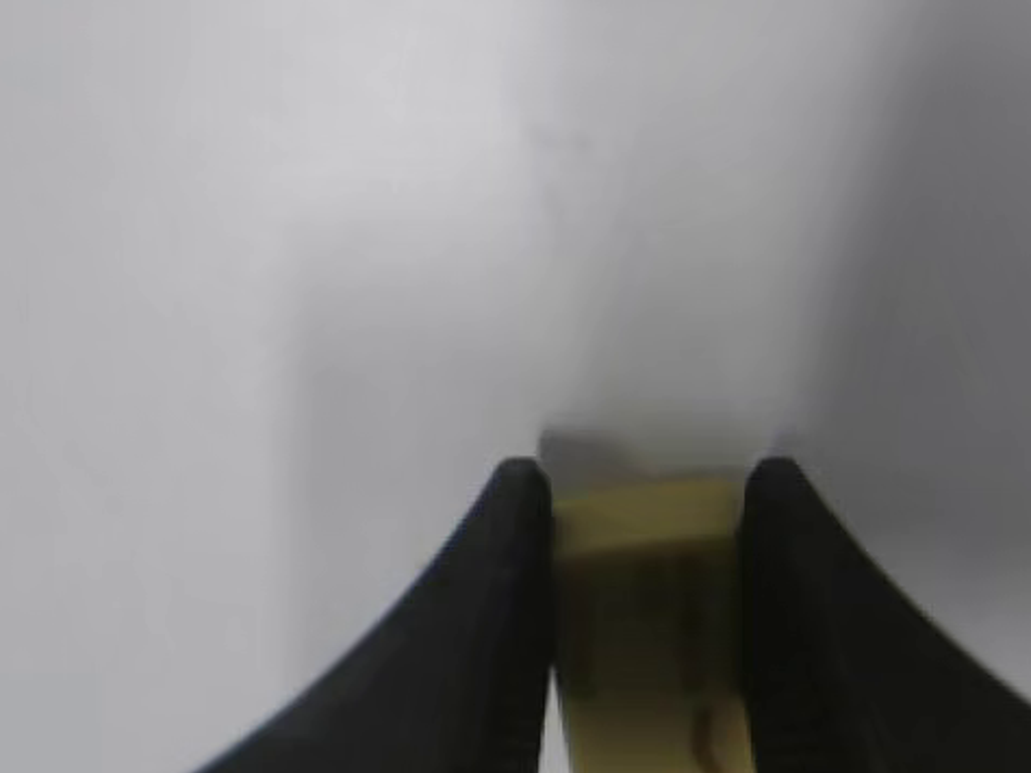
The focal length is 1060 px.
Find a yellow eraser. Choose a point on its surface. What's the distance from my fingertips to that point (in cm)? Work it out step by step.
Where the fingertips would meet: pixel (652, 543), depth ≈ 12.1 cm
Yellow eraser: pixel (645, 550), depth ≈ 10.5 cm
Forward = object depth - fingertip depth = 10.5 - 12.1 = -1.6 cm
Right of the fingertips ≈ 0.0 cm
Down from the fingertips ≈ -0.3 cm
Straight-line distance = √(forward² + right² + down²) = √((-1.6)² + 0.0² + (-0.3)²) = 1.6 cm
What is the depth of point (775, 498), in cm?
10.6
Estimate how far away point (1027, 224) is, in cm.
11.1
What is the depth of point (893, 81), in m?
0.105
